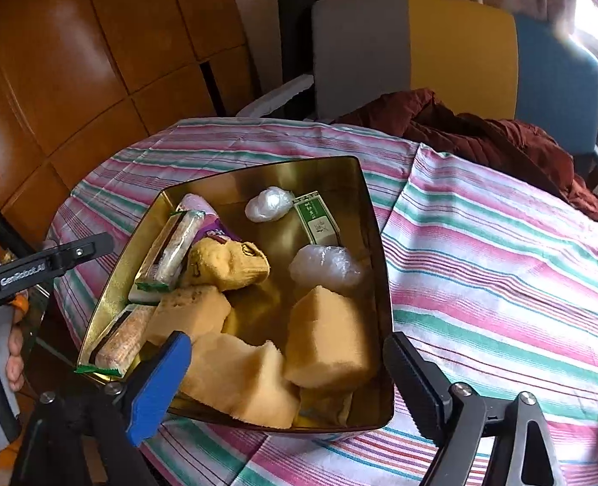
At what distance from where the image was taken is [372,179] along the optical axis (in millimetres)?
339

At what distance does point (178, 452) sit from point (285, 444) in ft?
0.315

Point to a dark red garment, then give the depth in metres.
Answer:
[480, 137], 0.404 metres

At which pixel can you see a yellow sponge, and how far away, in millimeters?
(327, 341), 149 millimeters

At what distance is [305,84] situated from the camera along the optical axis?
865mm

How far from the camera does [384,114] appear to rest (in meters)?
0.495

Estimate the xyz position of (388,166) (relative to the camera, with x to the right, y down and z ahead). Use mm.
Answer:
(131, -113, 355)

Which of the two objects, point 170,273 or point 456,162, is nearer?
point 170,273

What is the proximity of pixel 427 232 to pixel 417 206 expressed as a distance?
0.047 m

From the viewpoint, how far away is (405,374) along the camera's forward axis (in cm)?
8.5

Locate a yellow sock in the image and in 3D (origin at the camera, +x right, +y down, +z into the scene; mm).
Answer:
(229, 264), at (-62, 19, 229)

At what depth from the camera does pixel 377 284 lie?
19.1 cm

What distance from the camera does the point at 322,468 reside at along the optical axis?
0.445 feet

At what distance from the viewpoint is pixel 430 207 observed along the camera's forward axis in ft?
0.976

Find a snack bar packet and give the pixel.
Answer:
(173, 252)

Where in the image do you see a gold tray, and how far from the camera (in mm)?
[310,179], 320 mm

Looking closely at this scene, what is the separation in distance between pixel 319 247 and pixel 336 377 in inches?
4.38

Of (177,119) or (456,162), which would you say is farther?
(177,119)

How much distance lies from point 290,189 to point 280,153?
132 mm

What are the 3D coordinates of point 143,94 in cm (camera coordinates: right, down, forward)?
(-58.7, -58.9, 76.4)

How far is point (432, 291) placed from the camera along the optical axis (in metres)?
0.219

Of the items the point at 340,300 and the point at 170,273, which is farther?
the point at 170,273

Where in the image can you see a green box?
(316, 220)
